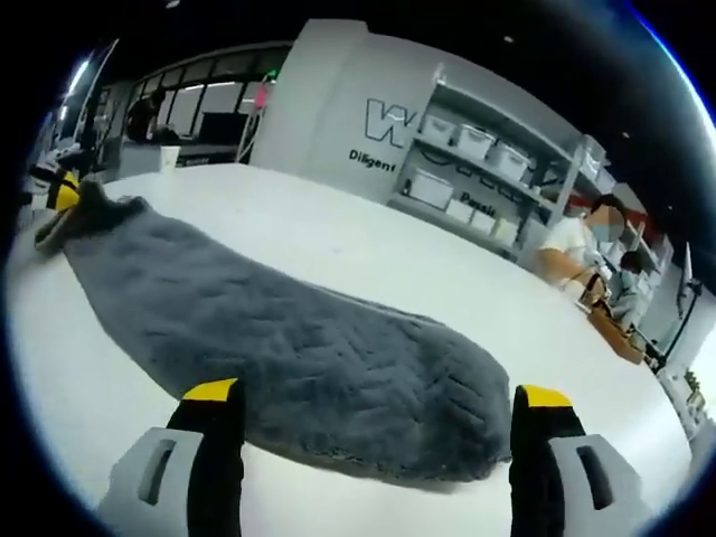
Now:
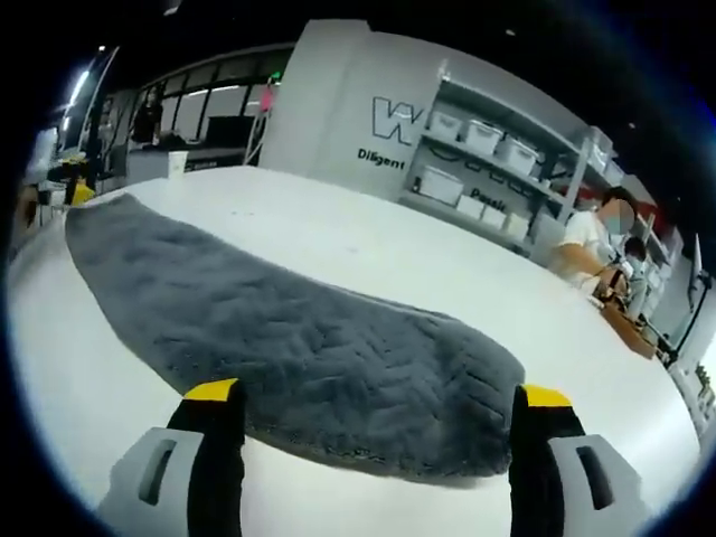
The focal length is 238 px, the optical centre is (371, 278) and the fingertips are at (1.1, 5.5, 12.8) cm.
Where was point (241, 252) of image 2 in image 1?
[227, 249]
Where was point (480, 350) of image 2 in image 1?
[464, 354]
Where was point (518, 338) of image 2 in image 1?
[504, 342]
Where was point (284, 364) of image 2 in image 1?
[265, 361]
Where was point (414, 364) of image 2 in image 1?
[396, 366]
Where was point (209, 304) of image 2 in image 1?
[195, 300]
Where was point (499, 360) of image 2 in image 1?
[482, 365]
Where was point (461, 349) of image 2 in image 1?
[445, 353]
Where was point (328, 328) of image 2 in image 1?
[311, 327]
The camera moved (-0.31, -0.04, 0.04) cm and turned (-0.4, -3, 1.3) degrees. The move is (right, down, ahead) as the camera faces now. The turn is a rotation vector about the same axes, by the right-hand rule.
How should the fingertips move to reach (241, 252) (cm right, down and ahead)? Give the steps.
Same point in image 1: (227, 249)
Lens distortion: too large to triangulate
Estimated depth ~ 23.4 cm
Right of the camera ~ -14.4 cm
Down from the camera ~ -2.9 cm
Offset = (right, down, depth) - fingertips = (-14.4, -2.9, 23.4) - (1.1, 5.5, 12.8) = (-15.5, -8.4, 10.6) cm
Between the fingers? no
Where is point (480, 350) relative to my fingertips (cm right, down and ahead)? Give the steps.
Same point in image 1: (464, 354)
Lens distortion: too large to triangulate
Estimated depth ~ 17.8 cm
Right of the camera ~ 9.2 cm
Down from the camera ~ 6.1 cm
Offset = (right, down, depth) - fingertips = (9.2, 6.1, 17.8) - (1.1, 5.5, 12.8) = (8.1, 0.6, 5.0) cm
Between the fingers? no
